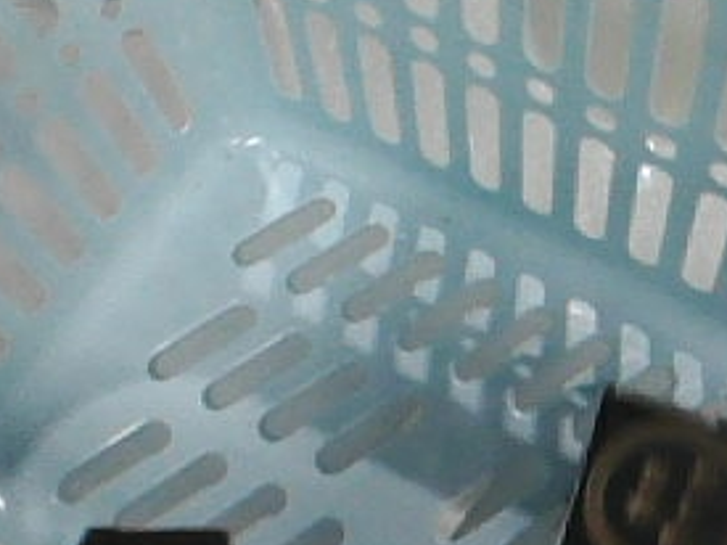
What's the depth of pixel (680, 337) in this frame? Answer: Depth: 41.0cm.
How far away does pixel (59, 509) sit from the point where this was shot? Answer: Pixel (59, 509) sits about 41.8cm away.
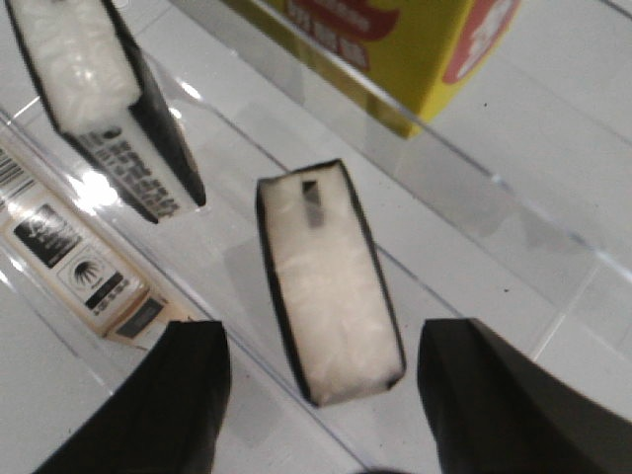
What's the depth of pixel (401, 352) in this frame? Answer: Depth: 10.7cm.
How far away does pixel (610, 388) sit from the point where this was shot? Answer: Pixel (610, 388) sits about 24.8cm away.
